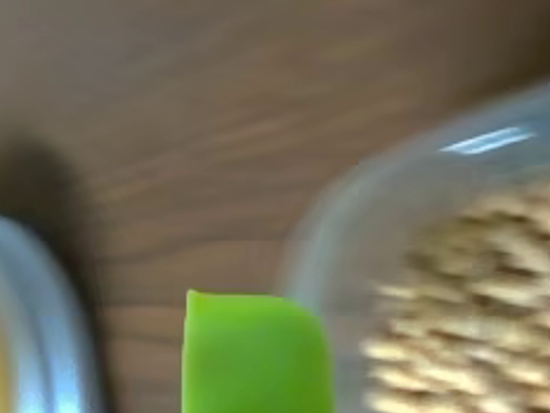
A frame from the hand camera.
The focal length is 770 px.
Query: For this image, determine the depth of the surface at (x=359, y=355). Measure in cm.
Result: 17.6 cm or so.
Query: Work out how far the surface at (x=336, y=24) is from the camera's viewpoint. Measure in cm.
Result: 24.8 cm from the camera.
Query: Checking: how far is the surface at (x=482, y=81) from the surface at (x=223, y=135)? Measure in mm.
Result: Straight line: 94 mm.
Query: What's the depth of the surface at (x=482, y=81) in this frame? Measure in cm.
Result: Around 22.1 cm.
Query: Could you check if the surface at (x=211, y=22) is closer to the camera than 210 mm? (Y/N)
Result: N.
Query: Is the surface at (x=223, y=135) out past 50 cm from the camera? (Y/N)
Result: N.
